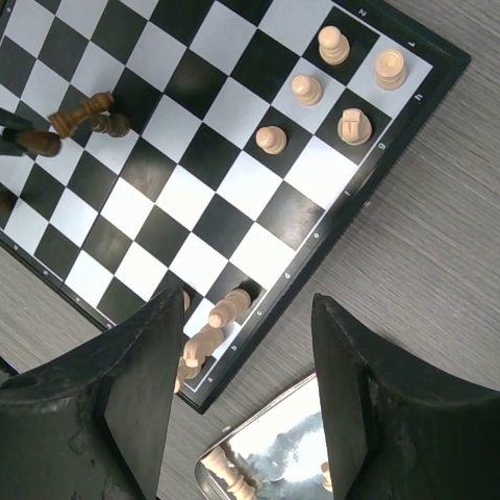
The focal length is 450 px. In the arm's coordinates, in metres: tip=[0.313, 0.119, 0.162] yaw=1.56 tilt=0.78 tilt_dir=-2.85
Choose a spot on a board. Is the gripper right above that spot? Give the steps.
Board: pixel (160, 208)
Spot straight below the gripper: (311, 248)
Error right in the image ≈ -0.102 m
Error up in the image ≈ 0.022 m
Image right, in the arm's axes = (cos(yaw), sin(yaw)) = (cos(1.56), sin(1.56)) = (0.011, 1.000)
Image up, in the arm's axes = (-sin(yaw), cos(yaw)) = (-1.000, 0.011)
Move = error right × image right + error up × image up = -0.102 × (0.011, 1.000) + 0.022 × (-1.000, 0.011) = (-0.023, -0.102) m
Goal = tip + move = (0.313, 0.119) + (-0.023, -0.102) = (0.290, 0.017) m
Distance to move = √((-0.023)² + (-0.102)²) = 0.105 m
Lined up (within 0.02 m)? 0.105 ≥ 0.02, so no
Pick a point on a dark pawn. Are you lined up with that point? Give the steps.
Dark pawn: pixel (108, 124)
Spot straight below the gripper: (311, 248)
Error right in the image ≈ -0.126 m
Error up in the image ≈ 0.076 m
Image right, in the arm's axes = (cos(yaw), sin(yaw)) = (cos(1.56), sin(1.56)) = (0.011, 1.000)
Image up, in the arm's axes = (-sin(yaw), cos(yaw)) = (-1.000, 0.011)
Move = error right × image right + error up × image up = -0.126 × (0.011, 1.000) + 0.076 × (-1.000, 0.011) = (-0.077, -0.125) m
Goal = tip + move = (0.313, 0.119) + (-0.077, -0.125) = (0.236, -0.006) m
Distance to move = √((-0.077)² + (-0.125)²) = 0.147 m
Lined up (within 0.02 m)? 0.147 ≥ 0.02, so no
